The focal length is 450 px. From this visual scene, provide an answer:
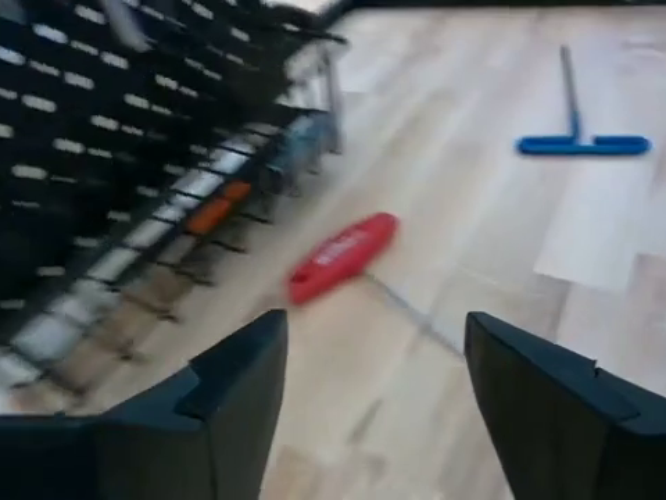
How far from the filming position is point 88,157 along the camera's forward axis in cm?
26.2

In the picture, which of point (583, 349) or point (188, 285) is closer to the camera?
point (583, 349)

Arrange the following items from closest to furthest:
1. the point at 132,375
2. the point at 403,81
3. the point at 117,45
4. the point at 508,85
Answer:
1. the point at 132,375
2. the point at 117,45
3. the point at 508,85
4. the point at 403,81

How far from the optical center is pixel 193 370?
0.243 ft

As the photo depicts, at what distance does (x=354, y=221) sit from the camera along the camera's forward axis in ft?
0.951

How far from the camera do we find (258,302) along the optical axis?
25.6 cm

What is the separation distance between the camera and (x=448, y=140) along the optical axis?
0.335 meters

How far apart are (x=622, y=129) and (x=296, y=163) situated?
0.223 metres

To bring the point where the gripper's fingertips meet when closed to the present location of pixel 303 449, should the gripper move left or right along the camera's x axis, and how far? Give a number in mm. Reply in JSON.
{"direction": "left", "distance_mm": 24}

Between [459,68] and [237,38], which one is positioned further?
[459,68]

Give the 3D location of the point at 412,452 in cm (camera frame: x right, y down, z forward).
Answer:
(3.2, 8.2, 18.1)

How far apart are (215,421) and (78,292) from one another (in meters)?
0.239

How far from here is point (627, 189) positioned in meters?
0.262

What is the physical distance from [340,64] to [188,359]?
0.357 m

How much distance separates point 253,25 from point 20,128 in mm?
185

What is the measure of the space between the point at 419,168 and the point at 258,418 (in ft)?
0.860

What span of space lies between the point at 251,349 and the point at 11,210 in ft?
0.716

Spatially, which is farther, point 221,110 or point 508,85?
point 508,85

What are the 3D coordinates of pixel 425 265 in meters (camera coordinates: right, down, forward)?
(0.051, 0.009, 0.251)

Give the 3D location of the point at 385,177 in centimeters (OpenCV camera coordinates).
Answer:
(3.7, -5.1, 31.7)

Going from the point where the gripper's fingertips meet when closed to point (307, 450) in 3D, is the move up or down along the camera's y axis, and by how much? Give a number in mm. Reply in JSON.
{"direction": "down", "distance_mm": 65}

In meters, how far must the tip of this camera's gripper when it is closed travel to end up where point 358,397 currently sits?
0.104

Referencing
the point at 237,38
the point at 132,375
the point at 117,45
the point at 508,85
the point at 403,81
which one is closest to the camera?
the point at 132,375

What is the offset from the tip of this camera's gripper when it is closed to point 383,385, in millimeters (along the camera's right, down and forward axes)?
(12, 42, 95)

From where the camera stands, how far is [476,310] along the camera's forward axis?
0.733 feet

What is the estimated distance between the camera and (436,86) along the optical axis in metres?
0.399

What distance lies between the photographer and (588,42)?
40.3cm
